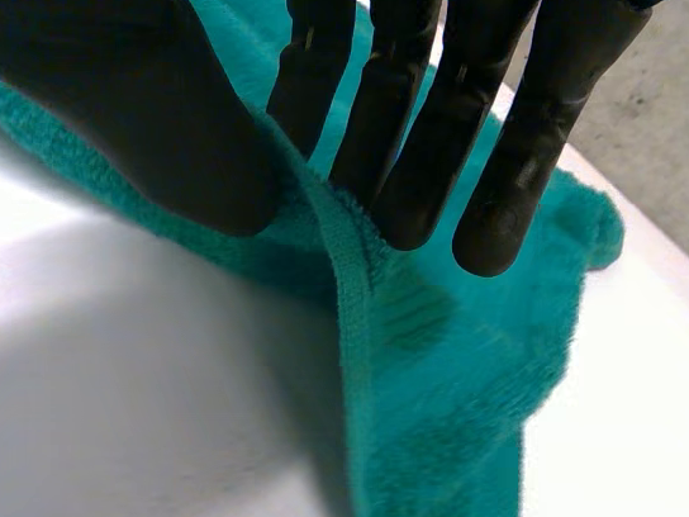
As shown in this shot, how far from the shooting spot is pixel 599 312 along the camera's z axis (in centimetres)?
36.9

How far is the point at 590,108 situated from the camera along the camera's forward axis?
22.09 inches

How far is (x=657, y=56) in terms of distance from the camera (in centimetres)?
51.7

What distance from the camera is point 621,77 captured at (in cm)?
53.9

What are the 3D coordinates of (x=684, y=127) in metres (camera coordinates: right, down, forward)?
(0.350, -0.135, 0.518)

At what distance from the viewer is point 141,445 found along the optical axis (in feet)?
0.563

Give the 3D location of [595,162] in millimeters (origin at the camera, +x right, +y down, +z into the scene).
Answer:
(285, -109, 571)

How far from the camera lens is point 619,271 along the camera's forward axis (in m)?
0.424

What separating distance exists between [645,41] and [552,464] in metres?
0.469

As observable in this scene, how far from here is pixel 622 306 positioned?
1.286 ft

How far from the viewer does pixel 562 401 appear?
0.287 metres

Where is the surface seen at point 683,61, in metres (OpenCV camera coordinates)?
(0.340, -0.198, 0.506)

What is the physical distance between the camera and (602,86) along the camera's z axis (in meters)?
0.550
